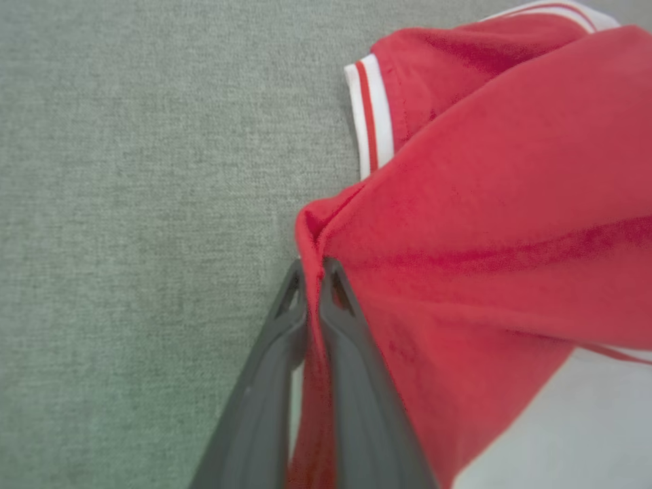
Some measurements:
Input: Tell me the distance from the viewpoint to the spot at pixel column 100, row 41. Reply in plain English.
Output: The estimated depth of the spot at pixel column 100, row 41 from the camera is 13.0 centimetres.
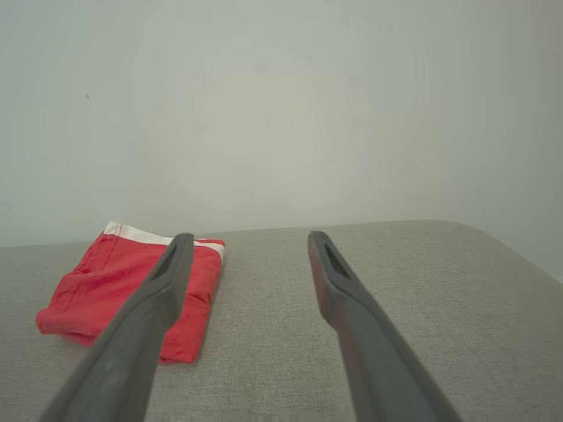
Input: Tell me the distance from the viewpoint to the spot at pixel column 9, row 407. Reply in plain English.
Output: The estimated depth of the spot at pixel column 9, row 407 from the camera is 19.3 centimetres.
